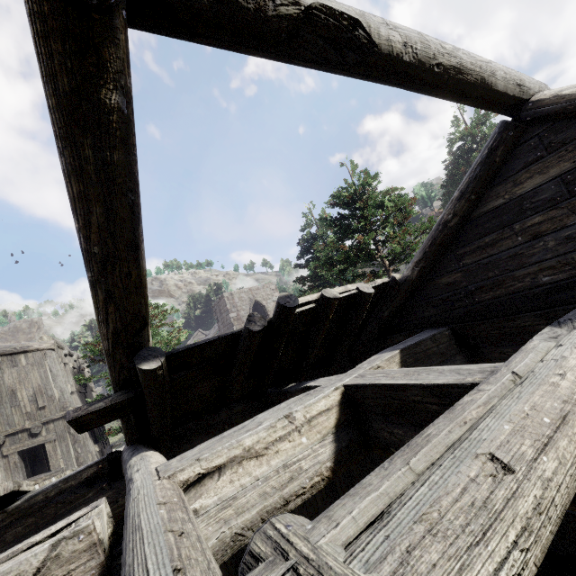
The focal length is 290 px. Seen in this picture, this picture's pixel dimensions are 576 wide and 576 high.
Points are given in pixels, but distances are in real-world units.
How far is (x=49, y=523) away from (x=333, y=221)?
1135 cm

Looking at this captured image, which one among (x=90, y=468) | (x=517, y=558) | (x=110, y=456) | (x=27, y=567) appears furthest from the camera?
(x=110, y=456)

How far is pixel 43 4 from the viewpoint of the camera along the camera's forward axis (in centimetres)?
142

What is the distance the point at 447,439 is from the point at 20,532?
16.4 feet

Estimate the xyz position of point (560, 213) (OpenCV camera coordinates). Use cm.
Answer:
(332, -90, 351)

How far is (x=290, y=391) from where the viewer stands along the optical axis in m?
4.29

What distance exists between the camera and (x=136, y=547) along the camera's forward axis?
1402 millimetres

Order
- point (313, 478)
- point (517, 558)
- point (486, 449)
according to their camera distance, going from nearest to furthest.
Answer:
point (517, 558), point (486, 449), point (313, 478)

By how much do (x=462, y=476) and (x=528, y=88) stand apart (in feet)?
14.8

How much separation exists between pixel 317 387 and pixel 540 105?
172 inches

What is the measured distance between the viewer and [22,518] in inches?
138

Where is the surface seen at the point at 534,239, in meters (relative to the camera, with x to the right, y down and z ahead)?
(3.21, -0.63, 3.75)

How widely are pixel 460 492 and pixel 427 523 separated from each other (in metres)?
0.19

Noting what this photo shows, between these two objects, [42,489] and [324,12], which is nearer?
[324,12]

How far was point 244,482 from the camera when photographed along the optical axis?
253 cm

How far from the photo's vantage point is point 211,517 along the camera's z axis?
2328mm

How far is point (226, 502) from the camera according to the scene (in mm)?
2418

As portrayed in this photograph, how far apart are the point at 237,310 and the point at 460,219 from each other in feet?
81.4

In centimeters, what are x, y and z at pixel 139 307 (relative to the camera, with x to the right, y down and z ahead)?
(-141, 18, 273)

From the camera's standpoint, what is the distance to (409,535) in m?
0.93

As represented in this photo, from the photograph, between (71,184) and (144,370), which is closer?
(71,184)

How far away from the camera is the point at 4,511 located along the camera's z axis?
3439 mm
